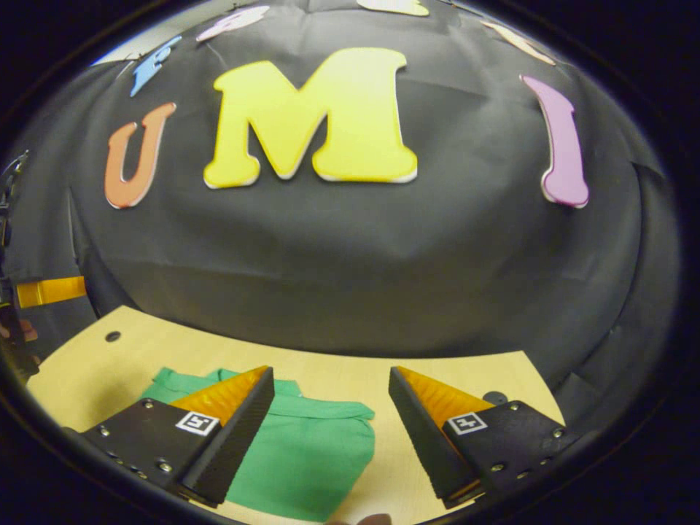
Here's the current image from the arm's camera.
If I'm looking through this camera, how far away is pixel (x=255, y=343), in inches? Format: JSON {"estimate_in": 17.0}
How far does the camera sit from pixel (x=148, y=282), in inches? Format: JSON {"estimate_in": 15.9}
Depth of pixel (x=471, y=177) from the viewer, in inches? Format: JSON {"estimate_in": 11.2}
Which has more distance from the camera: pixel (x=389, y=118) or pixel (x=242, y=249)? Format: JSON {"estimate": "pixel (x=242, y=249)"}
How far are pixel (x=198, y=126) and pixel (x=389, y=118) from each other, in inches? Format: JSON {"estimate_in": 13.7}
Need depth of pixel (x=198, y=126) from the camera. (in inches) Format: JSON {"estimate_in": 11.8}
